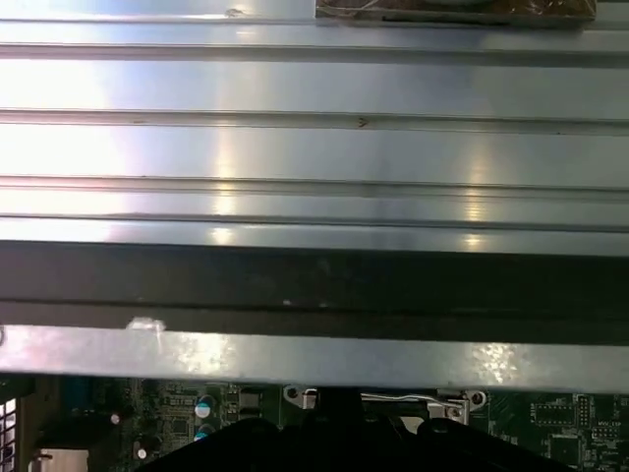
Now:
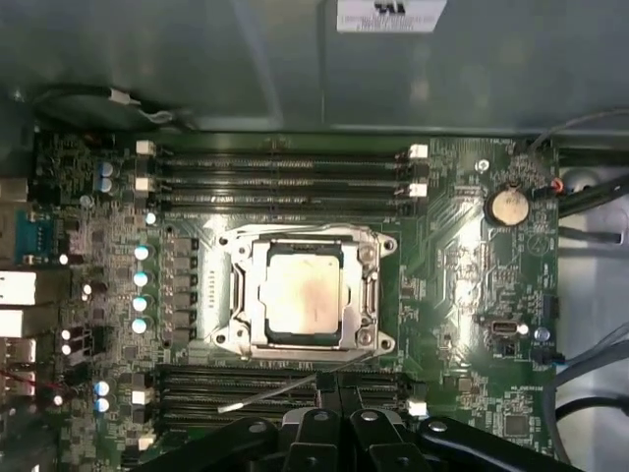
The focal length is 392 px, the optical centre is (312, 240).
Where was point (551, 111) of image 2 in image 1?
out of view
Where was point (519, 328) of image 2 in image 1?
out of view
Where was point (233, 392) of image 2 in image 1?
out of view
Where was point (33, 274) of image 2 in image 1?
[85, 452]
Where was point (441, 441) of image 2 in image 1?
on the gripper
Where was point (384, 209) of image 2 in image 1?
hidden
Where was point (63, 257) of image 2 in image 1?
[113, 415]
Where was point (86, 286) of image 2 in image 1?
[140, 448]
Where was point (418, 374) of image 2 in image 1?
out of view
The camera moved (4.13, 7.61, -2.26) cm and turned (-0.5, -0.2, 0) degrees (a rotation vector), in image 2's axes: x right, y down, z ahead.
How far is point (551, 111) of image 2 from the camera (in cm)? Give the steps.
In image 1: out of view, so can't triangulate
Depth by eye ≈ 18.4 cm
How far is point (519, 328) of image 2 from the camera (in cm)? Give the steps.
In image 1: out of view, so can't triangulate
Depth by eye ≈ 20.6 cm
